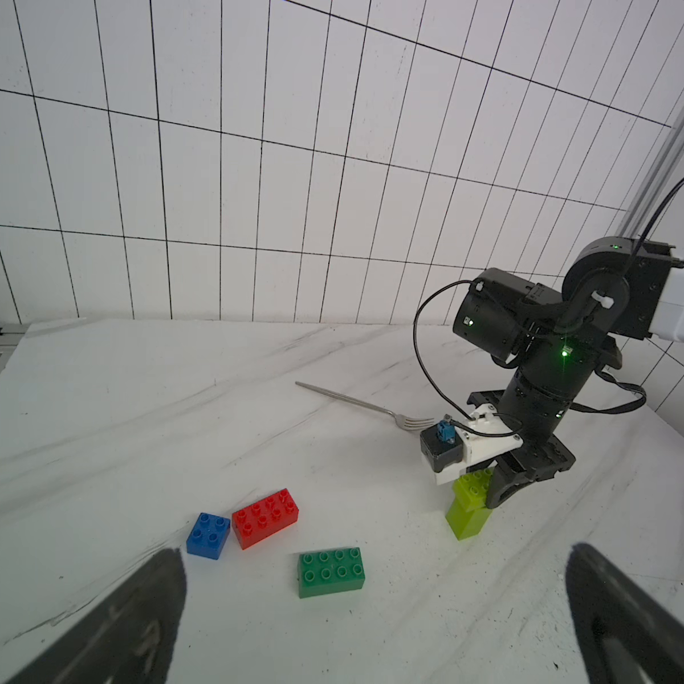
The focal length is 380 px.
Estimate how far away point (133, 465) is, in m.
0.418
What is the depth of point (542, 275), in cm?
90.6
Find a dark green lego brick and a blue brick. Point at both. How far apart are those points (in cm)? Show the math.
Dark green lego brick: at (330, 571), depth ≈ 36.6 cm
Blue brick: at (208, 535), depth ≈ 36.6 cm
Gap in the image plane ≈ 12.1 cm
Depth gap = 36.6 − 36.6 = 0.0 cm
Total distance = √(gap in the image plane² + depth gap²) = √(12.1² + 0.0²) = 12.1 cm
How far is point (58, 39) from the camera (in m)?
0.449
